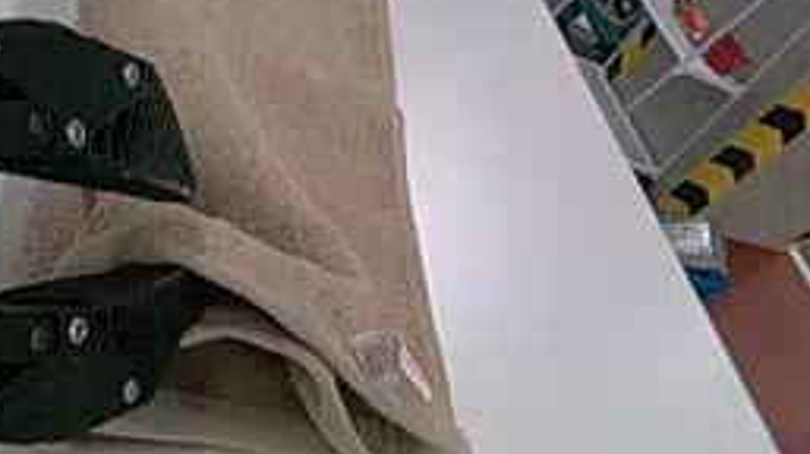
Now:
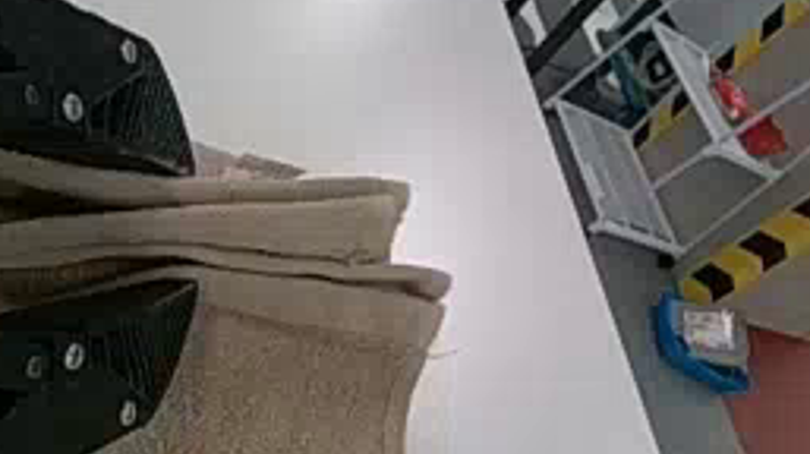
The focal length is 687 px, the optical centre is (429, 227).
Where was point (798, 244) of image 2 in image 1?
[765, 153]
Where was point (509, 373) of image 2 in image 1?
[530, 130]
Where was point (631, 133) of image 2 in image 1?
[605, 69]
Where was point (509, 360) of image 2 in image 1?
[529, 124]
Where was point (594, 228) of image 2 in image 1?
hidden
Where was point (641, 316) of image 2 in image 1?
hidden
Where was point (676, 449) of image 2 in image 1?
hidden
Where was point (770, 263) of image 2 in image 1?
[741, 174]
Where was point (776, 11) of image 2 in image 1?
out of view
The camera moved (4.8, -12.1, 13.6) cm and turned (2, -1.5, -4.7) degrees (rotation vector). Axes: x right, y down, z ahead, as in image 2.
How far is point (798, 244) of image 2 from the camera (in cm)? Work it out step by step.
Match in image 1: (765, 153)
Lens distortion: small
With the camera's turn undone = (765, 153) rotated by (-2, 1.5, 4.7) degrees = (791, 205)
Parallax in y = 205 - 244 = -39 px
Pixels from centre = 205 - 227 = -22 px
Depth = (focal length * move down - pixels from centre * move ahead) / parallax = (687 * (-12.1) - (-22) * 13.6) / (-39) = (-8312.7 - (-299.2)) / (-39) = -8013.5 / (-39) = 205.5 cm
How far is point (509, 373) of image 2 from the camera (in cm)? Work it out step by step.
Match in image 1: (530, 130)
Lens distortion: small
With the camera's turn undone = (530, 130) rotated by (-2, 1.5, 4.7) degrees = (555, 163)
Parallax in y = 163 - 373 = -210 px
Pixels from centre = 163 - 227 = -64 px
Depth = (focal length * move down - pixels from centre * move ahead) / parallax = (687 * (-12.1) - (-64) * 13.6) / (-210) = (-8312.7 - (-870.4)) / (-210) = -7442.3 / (-210) = 35.4 cm
